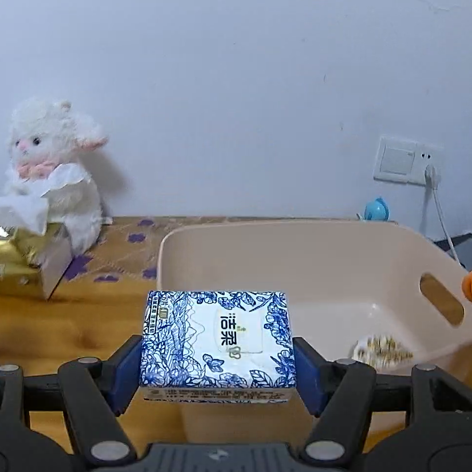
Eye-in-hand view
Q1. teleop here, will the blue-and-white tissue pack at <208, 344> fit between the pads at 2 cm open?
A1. No

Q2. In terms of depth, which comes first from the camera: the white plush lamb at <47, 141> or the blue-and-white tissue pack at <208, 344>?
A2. The blue-and-white tissue pack

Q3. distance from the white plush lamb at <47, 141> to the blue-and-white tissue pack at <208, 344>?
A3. 42.6 cm

